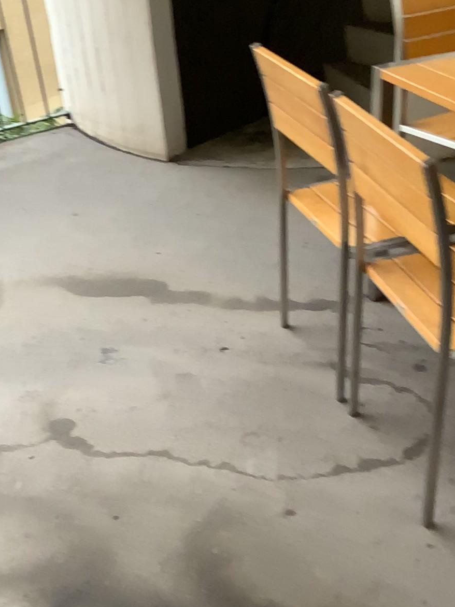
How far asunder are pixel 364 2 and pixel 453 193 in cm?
300

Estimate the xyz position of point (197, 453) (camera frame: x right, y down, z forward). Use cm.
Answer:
(-8, 38, 208)

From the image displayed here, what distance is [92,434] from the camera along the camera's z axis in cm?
217

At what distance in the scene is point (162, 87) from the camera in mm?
3791

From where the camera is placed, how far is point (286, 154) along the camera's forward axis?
2.50 m

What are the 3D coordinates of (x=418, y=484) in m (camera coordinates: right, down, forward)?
(0.45, 0.43, 1.92)

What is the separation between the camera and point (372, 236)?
193cm

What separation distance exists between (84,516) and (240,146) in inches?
101

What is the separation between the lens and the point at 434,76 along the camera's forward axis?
222cm

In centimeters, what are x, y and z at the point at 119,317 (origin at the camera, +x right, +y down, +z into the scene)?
(-35, 5, 271)

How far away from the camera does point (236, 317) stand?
2.66 meters

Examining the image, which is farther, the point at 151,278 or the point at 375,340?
the point at 151,278

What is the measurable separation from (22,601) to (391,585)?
2.51 feet

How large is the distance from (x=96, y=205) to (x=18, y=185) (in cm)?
48

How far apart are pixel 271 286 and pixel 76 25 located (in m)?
2.14

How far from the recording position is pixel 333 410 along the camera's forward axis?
2193 millimetres

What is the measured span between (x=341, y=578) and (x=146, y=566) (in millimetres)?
417

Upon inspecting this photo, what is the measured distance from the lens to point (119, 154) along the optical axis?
412 cm

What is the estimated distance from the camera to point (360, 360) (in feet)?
7.59
